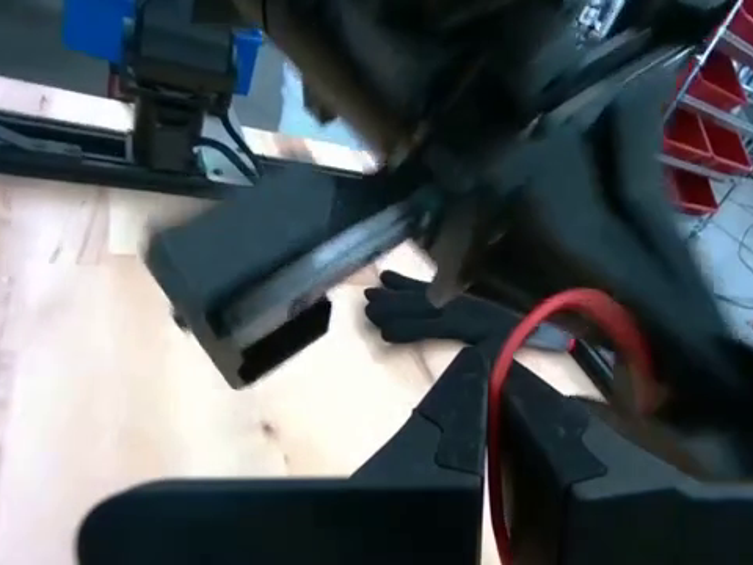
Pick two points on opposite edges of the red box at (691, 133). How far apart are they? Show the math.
Real size ~ 26.4 cm
Edge pixels: (683, 160), (697, 117)
Size in the image = sqrt((697 - 683)**2 + (160 - 117)**2) = 45 px
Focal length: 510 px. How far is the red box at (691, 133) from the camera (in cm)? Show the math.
Distance = focal length * real size / size in the image = 510 * 26.4 / 45 = 299.2 cm
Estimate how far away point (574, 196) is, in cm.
11.5
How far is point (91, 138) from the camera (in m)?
0.456
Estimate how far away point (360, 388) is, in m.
0.377
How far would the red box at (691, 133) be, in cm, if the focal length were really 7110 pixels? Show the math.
Distance = focal length * real size / size in the image = 7110 * 26.4 / 45 = 4171.2 cm
